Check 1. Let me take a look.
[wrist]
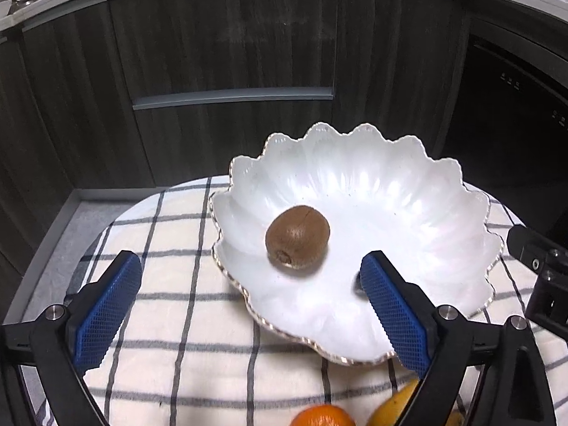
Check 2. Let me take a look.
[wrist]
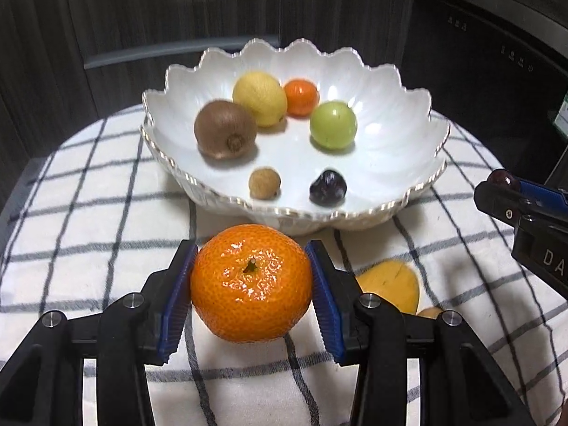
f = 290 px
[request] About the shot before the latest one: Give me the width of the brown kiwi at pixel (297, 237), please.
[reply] 0.059 m wide.
